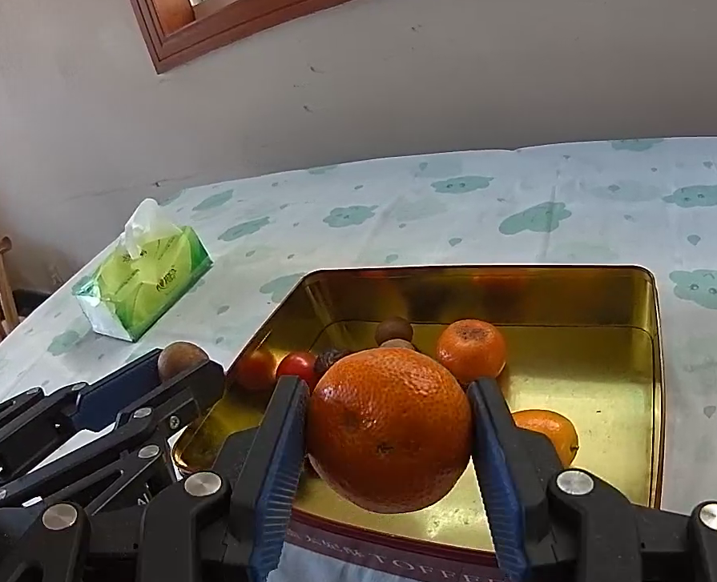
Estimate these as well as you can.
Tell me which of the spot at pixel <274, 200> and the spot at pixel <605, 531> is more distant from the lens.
the spot at pixel <274, 200>

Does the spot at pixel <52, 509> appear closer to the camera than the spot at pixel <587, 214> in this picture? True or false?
true

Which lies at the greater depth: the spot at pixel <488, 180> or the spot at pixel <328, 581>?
the spot at pixel <488, 180>

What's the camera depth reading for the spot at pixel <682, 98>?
495 millimetres

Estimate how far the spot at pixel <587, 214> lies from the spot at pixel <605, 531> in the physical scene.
383 millimetres

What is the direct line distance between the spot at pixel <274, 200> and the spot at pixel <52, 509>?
602 millimetres

